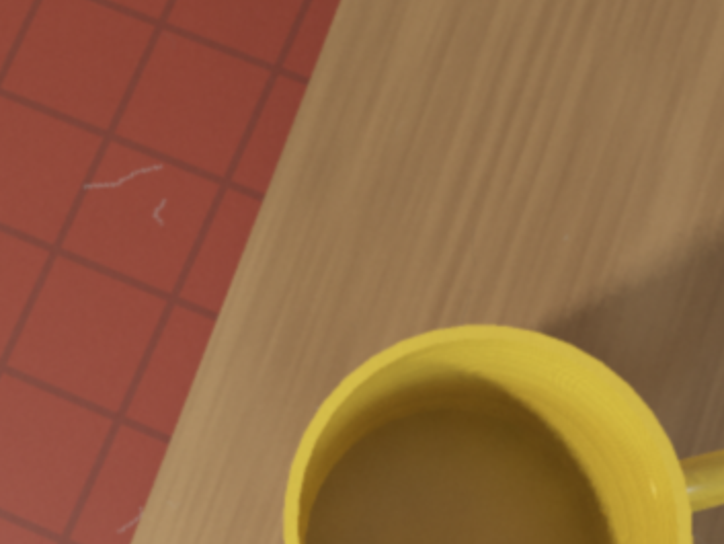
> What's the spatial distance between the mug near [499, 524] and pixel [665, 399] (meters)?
0.061m.
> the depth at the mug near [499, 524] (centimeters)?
46.4cm.
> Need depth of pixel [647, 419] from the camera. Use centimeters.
36.5cm.
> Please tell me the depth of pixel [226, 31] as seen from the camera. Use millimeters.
503mm.
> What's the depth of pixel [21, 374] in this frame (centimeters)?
47.6cm.
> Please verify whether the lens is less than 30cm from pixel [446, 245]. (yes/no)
No.
